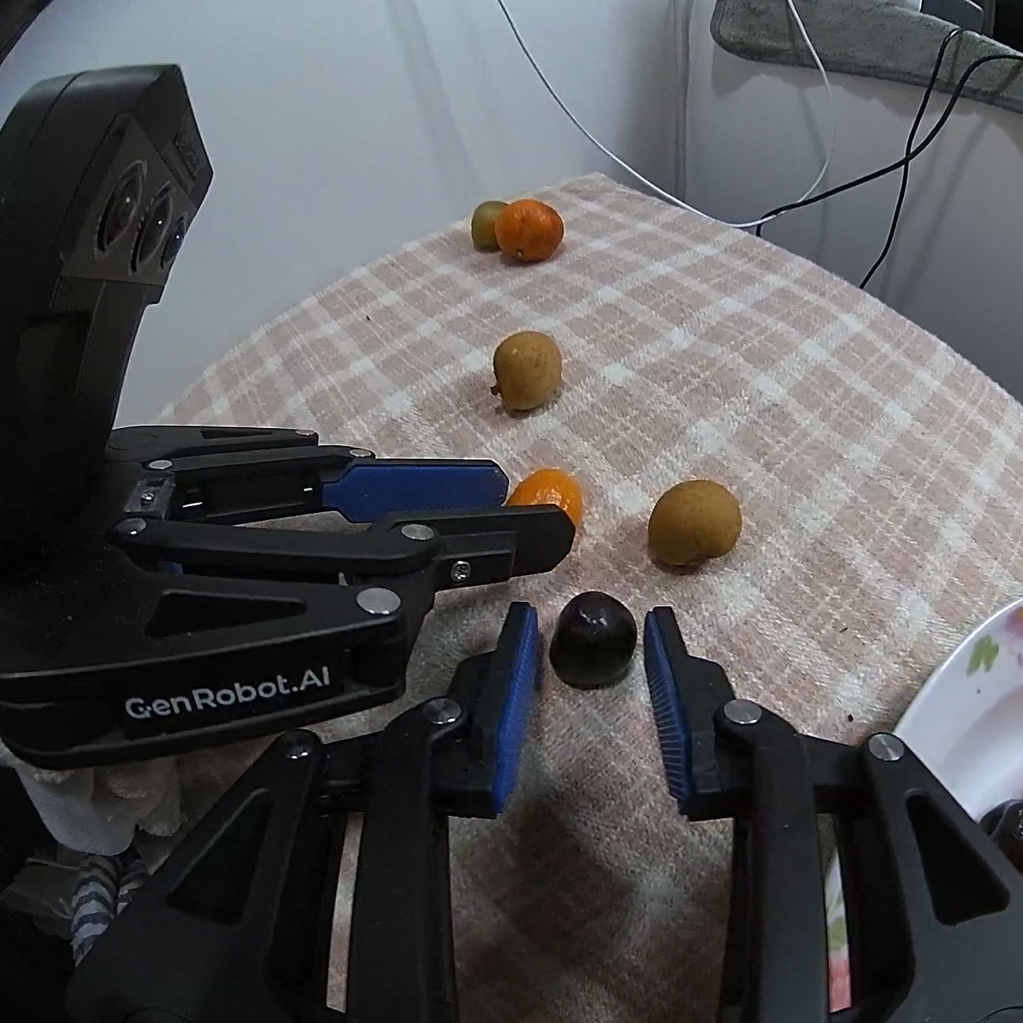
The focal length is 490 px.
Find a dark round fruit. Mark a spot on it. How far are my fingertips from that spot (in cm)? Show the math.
Where the fingertips would meet: pixel (589, 631), depth ≈ 12.9 cm
Dark round fruit: pixel (594, 642), depth ≈ 11.5 cm
Ahead = object depth - fingertip depth = 11.5 - 12.9 = -1.4 cm
Right of the fingertips ≈ 0.1 cm
Down from the fingertips ≈ -0.1 cm
Total distance = √(ahead² + right² + down²) = √((-1.4)² + 0.1² + (-0.1)²) = 1.4 cm
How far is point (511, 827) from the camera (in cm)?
10.4
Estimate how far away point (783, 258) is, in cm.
24.0
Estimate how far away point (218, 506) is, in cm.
10.4
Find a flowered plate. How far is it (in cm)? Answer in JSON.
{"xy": [976, 677], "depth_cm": 8.9}
